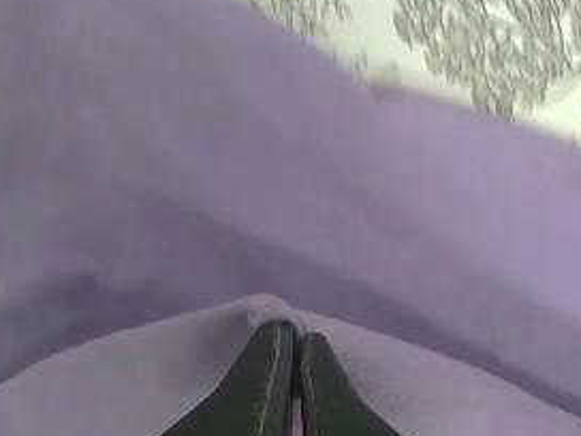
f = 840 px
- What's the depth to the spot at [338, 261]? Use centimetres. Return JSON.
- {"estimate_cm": 22.6}
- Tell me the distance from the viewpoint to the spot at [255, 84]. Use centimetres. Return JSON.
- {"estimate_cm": 22.0}
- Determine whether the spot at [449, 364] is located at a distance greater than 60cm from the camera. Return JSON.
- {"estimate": false}
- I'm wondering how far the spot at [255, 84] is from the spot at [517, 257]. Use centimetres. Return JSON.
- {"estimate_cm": 8.6}
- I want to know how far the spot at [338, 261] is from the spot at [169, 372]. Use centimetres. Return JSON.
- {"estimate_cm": 5.3}
